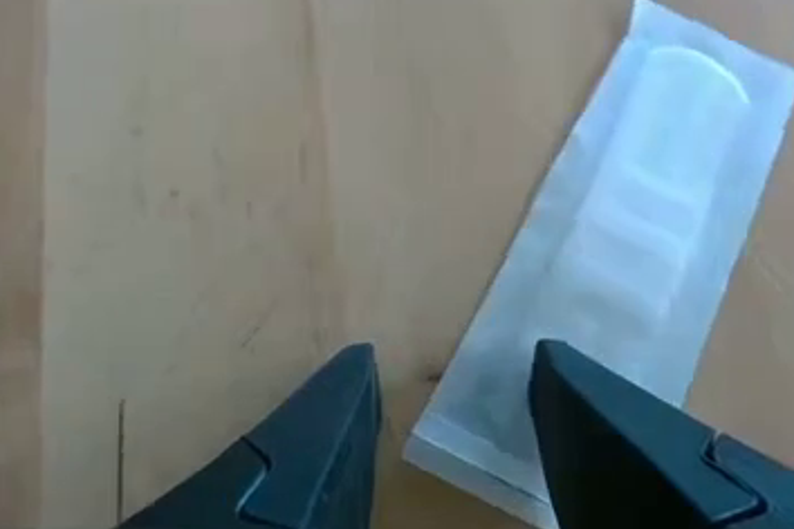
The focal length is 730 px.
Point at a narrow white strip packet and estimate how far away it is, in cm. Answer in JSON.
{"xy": [613, 276], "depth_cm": 9.6}
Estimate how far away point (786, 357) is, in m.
0.096
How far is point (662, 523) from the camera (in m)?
0.062
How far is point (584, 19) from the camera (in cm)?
10.6
